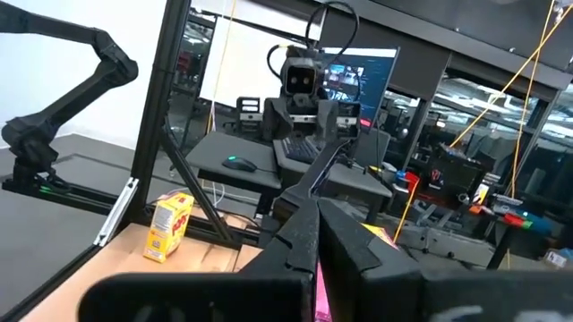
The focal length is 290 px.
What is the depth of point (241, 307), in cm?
3.5
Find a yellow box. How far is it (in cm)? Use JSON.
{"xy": [174, 207], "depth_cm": 55.0}
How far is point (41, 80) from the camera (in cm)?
277.2
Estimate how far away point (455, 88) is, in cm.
366.7
